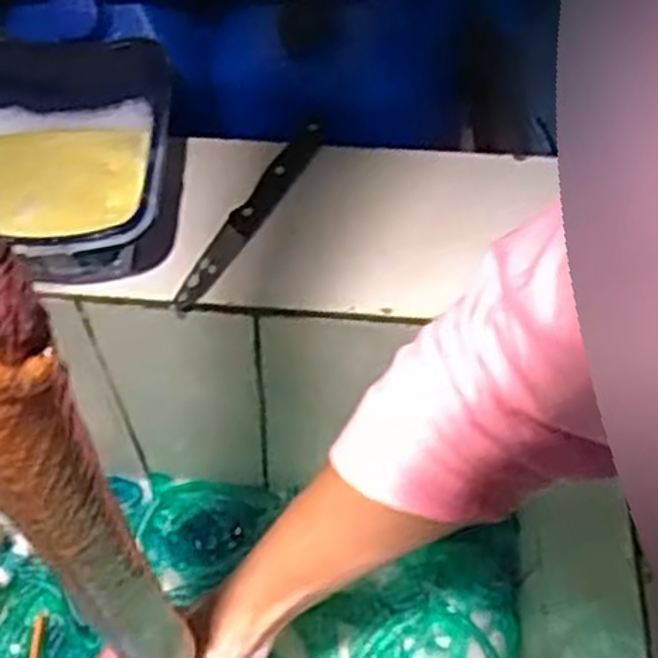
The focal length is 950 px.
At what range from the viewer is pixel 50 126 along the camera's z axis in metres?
0.626

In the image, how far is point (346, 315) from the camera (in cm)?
61.1

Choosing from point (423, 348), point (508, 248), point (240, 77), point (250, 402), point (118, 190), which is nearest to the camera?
point (508, 248)

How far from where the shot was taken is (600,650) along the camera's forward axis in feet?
2.782

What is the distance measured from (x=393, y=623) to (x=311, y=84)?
46.7cm

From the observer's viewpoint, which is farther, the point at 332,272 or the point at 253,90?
the point at 253,90

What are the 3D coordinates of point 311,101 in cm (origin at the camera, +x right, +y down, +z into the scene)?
(-1.4, -18.1, 74.1)

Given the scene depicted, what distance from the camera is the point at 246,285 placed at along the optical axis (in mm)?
610

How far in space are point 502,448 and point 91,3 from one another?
0.416 meters

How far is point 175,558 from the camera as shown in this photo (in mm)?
877

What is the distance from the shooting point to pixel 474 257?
63.1cm

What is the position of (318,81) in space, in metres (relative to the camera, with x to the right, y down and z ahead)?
(-0.008, -0.194, 0.730)

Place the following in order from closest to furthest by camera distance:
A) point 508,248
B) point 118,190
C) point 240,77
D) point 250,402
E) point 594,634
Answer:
point 508,248, point 118,190, point 240,77, point 594,634, point 250,402

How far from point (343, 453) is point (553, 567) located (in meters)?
0.420

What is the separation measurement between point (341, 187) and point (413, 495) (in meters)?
0.240

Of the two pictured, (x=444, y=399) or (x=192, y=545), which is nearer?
(x=444, y=399)

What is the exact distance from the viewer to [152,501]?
35.24 inches

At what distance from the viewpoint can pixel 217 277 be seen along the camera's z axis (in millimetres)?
608

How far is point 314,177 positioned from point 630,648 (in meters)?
0.488

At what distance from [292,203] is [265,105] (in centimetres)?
12.3

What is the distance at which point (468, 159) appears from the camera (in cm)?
66.1

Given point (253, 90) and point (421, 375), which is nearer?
point (421, 375)

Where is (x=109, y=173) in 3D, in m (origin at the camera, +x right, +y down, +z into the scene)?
(-0.143, -0.102, 0.606)
